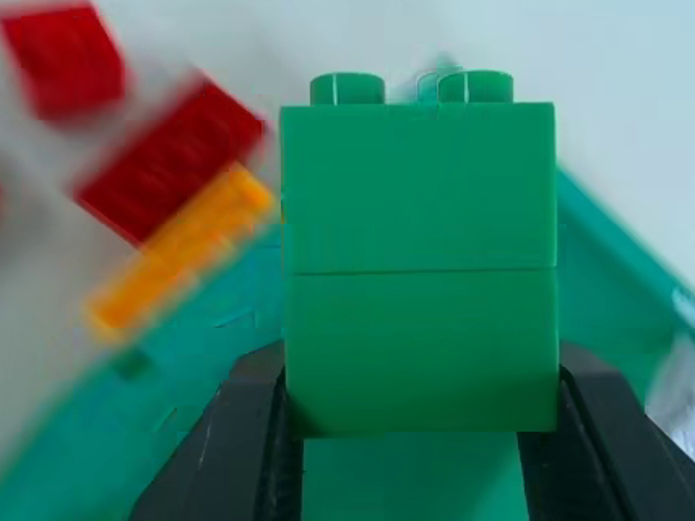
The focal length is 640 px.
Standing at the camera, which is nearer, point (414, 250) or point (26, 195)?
point (414, 250)

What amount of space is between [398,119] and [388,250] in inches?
0.63

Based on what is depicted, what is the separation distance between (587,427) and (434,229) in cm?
2.8

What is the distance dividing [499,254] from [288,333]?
1.07 inches

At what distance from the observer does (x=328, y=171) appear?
0.079m

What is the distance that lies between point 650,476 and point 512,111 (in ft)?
0.146

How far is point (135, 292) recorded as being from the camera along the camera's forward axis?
6.45 inches

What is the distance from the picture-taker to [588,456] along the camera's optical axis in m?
0.064

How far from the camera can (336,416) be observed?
0.075 metres

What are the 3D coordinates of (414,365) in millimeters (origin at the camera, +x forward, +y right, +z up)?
(75, 8, -13)

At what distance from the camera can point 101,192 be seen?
6.88 inches

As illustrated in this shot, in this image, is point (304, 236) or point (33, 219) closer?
point (304, 236)

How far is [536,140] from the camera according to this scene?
0.078 meters

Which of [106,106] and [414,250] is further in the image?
[106,106]

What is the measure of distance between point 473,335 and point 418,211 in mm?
16

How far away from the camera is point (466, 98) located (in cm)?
8.5

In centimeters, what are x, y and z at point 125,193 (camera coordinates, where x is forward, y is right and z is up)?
(17.6, -5.9, 1.8)

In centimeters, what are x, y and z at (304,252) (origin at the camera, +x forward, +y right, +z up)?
(7.9, -0.5, 0.1)

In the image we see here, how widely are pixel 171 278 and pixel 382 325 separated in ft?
0.335

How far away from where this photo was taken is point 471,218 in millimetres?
76

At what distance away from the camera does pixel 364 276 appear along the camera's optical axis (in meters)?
0.076
